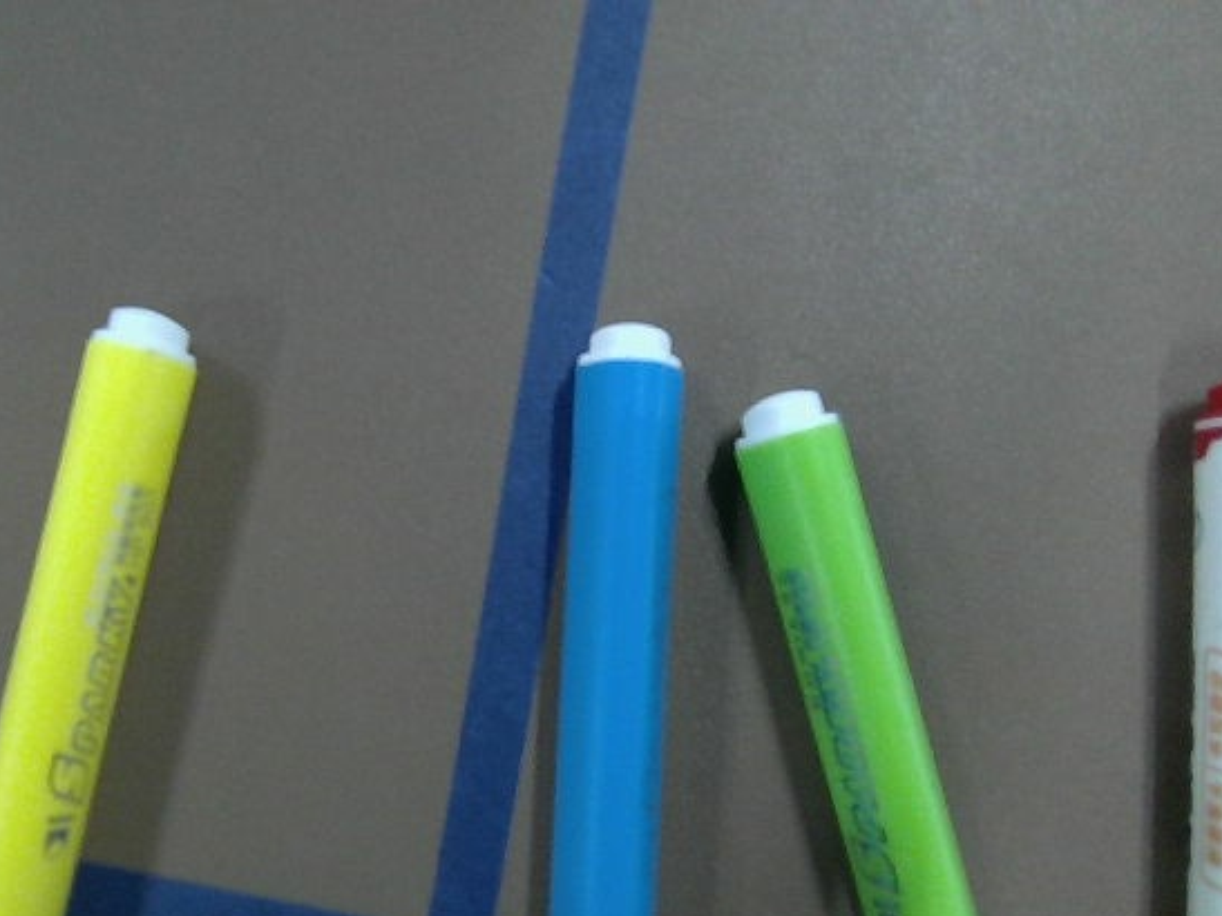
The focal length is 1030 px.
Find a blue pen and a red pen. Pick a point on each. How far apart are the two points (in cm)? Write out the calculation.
Blue pen: at (631, 374), depth ≈ 14.4 cm
Red pen: at (1211, 825), depth ≈ 14.6 cm
Offset in the image plane ≈ 10.5 cm
Depth offset = 14.6 - 14.4 = 0.2 cm
Total distance = sqrt(offset in the image plane^2 + depth offset^2) = sqrt(10.5^2 + 0.2^2) = 10.5 cm
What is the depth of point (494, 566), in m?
0.159
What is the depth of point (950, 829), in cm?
14.5
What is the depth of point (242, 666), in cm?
15.9
